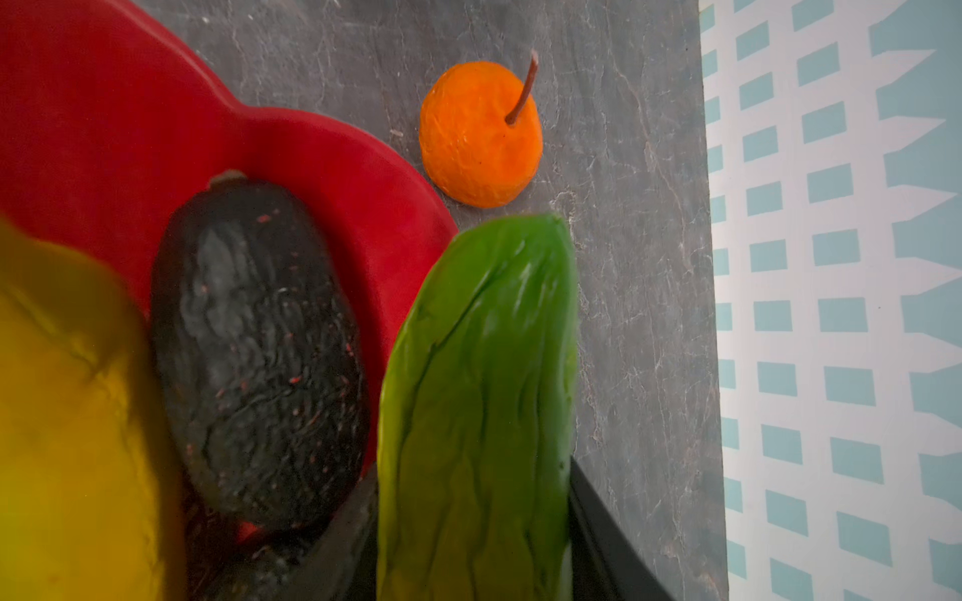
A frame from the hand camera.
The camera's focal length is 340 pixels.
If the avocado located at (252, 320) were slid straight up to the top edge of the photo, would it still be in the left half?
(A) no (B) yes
B
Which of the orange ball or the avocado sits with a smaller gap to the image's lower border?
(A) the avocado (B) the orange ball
A
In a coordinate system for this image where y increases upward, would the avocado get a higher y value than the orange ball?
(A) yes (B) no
B
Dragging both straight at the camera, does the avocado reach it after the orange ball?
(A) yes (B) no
B
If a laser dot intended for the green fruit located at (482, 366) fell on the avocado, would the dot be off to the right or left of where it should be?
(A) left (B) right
A
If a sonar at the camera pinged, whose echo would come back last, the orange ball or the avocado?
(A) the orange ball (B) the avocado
A
